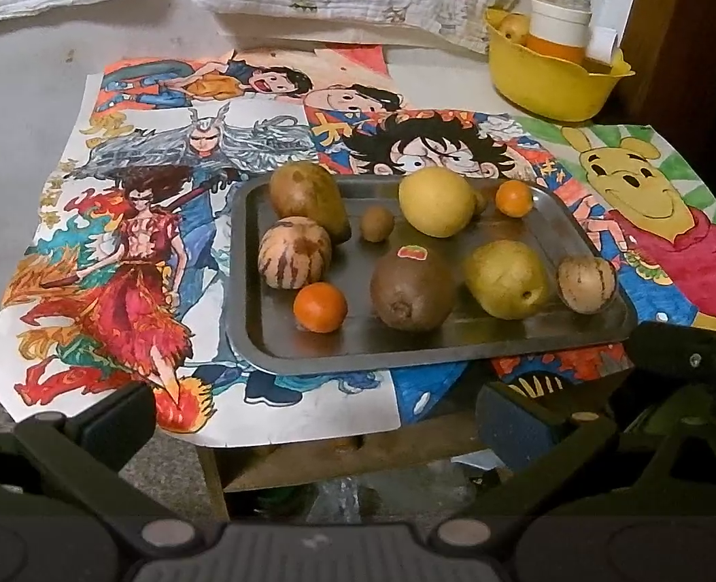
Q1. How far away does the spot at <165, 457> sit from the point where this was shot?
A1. Roughly 0.866 meters

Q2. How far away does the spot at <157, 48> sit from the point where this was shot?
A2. Roughly 0.568 meters

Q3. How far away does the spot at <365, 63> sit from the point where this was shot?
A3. Roughly 0.634 meters

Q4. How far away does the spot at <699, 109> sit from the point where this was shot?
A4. Roughly 0.657 meters

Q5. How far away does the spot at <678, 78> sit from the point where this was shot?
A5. Roughly 0.608 meters

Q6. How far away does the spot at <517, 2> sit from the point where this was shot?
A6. Roughly 0.626 meters

